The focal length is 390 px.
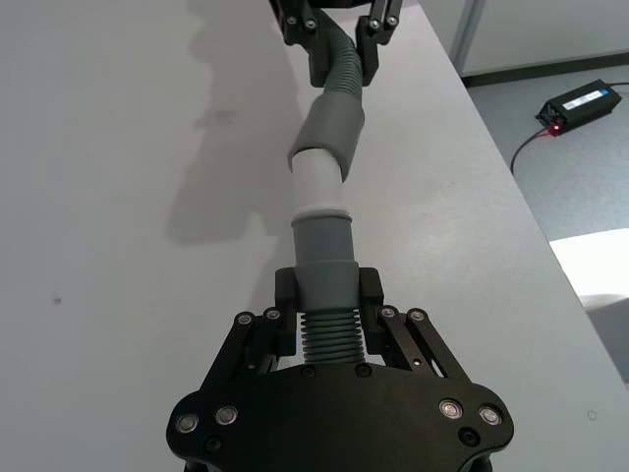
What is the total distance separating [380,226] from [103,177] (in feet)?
0.66

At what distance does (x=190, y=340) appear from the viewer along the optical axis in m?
0.21

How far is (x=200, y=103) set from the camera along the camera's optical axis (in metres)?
0.32

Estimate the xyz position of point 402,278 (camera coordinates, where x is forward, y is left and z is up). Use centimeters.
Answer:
(22.4, -5.1, -2.4)

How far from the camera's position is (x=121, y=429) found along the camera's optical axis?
18.5 centimetres

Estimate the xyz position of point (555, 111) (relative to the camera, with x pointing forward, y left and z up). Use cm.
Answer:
(117.1, -74.1, 38.5)

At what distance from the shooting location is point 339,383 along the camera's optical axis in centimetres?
10.8

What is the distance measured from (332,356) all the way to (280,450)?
57 millimetres

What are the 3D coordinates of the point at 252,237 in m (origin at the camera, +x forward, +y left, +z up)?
(0.259, 0.041, 0.000)

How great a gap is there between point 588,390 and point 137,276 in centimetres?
25.2

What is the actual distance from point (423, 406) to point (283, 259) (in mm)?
160

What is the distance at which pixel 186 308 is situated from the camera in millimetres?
225

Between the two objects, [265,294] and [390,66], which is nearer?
[265,294]

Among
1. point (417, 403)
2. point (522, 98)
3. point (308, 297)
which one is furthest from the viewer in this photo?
point (522, 98)

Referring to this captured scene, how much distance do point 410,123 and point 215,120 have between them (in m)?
0.15

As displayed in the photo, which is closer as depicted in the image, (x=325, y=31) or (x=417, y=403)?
(x=417, y=403)

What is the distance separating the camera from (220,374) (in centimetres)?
12.0

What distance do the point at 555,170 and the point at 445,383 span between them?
123.5 cm

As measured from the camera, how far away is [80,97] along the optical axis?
13.11 inches

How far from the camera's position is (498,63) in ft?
4.01

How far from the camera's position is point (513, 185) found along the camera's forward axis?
0.26 meters

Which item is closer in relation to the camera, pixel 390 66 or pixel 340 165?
pixel 340 165

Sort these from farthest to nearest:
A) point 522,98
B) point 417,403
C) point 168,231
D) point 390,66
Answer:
1. point 522,98
2. point 390,66
3. point 168,231
4. point 417,403
